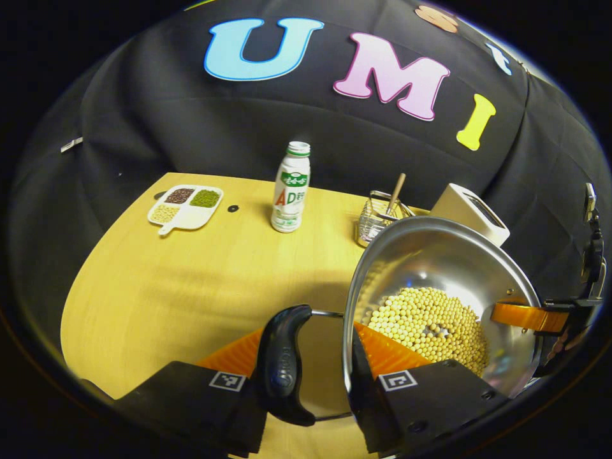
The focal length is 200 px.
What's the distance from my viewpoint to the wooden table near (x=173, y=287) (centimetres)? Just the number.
27.1
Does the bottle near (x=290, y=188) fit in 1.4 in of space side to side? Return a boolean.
False
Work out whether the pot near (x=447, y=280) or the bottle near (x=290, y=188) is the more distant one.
bottle
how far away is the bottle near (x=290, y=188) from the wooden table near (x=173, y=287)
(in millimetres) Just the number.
285
